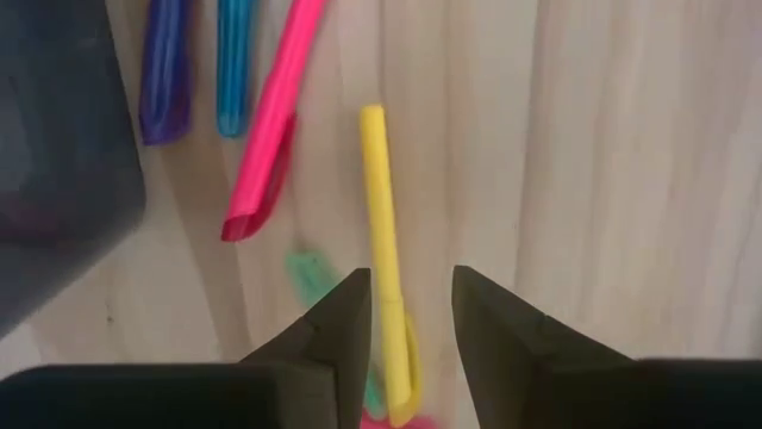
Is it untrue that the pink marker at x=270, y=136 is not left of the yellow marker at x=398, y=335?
yes

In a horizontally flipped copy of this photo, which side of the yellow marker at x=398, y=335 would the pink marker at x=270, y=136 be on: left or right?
right

